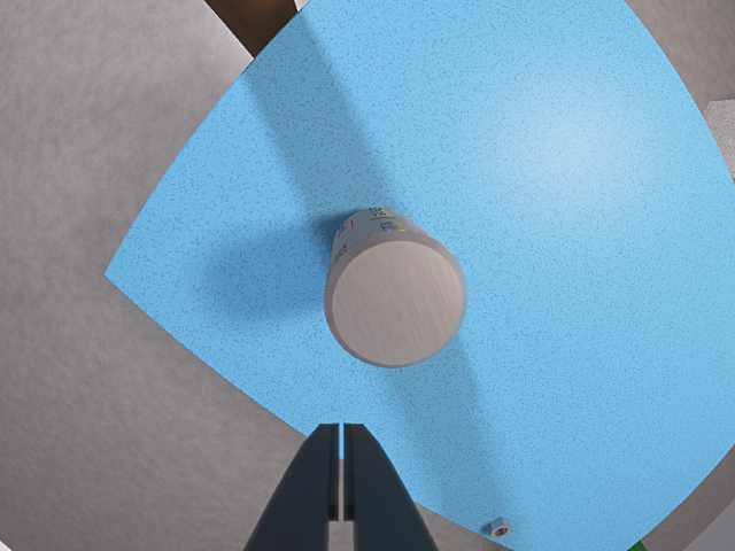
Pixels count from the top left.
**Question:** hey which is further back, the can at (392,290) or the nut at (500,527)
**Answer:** nut

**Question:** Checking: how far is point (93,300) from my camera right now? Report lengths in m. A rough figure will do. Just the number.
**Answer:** 1.22

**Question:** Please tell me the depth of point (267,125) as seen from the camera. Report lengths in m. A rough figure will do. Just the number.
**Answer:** 0.26

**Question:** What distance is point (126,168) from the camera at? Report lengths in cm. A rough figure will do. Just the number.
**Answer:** 111

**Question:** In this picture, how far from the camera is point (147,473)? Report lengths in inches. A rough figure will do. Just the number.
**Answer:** 57

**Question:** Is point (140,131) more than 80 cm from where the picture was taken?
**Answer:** yes

